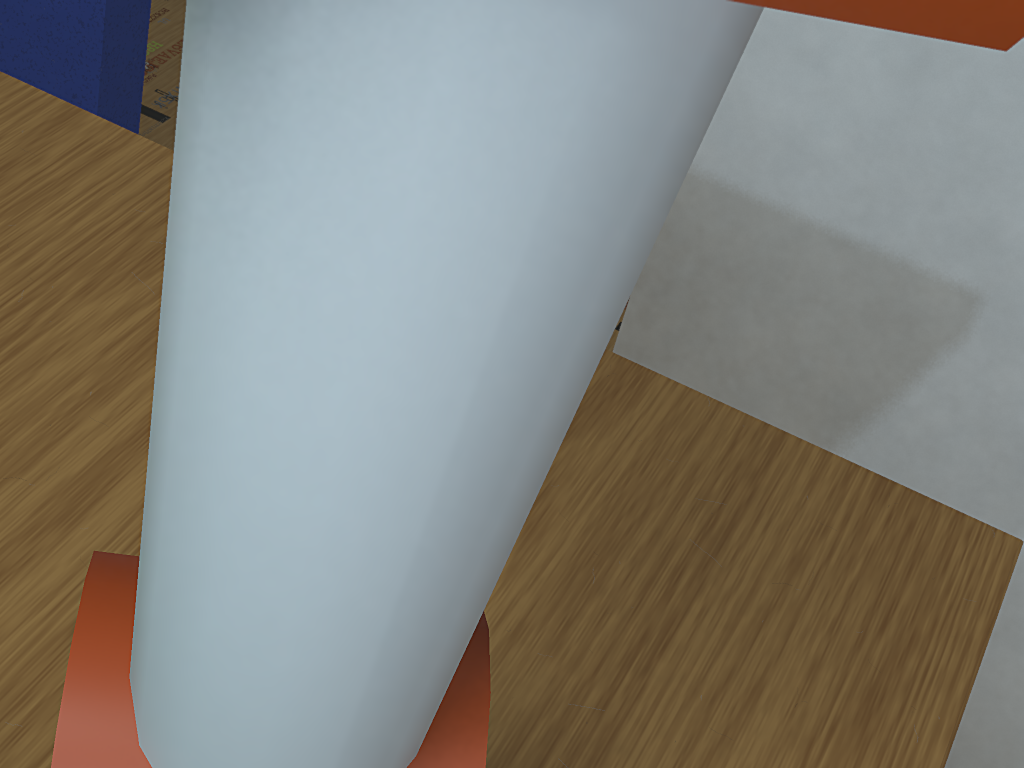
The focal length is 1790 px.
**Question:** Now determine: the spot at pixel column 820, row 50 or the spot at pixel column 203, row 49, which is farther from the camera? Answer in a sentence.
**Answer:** When the spot at pixel column 820, row 50 and the spot at pixel column 203, row 49 are compared by camera distance, the farther is the spot at pixel column 820, row 50.

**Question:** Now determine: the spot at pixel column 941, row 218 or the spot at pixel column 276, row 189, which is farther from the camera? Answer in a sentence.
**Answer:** When the spot at pixel column 941, row 218 and the spot at pixel column 276, row 189 are compared by camera distance, the farther is the spot at pixel column 941, row 218.

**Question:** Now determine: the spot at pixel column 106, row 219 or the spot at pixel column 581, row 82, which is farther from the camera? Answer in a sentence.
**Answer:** When the spot at pixel column 106, row 219 and the spot at pixel column 581, row 82 are compared by camera distance, the farther is the spot at pixel column 106, row 219.

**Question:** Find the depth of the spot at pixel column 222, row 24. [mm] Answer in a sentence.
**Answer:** The depth at the spot at pixel column 222, row 24 is 209 millimeters.

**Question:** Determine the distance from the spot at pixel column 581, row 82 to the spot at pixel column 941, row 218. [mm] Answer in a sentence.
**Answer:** In the real scene, the spot at pixel column 581, row 82 and the spot at pixel column 941, row 218 are separated by 1199 millimeters, point to point.

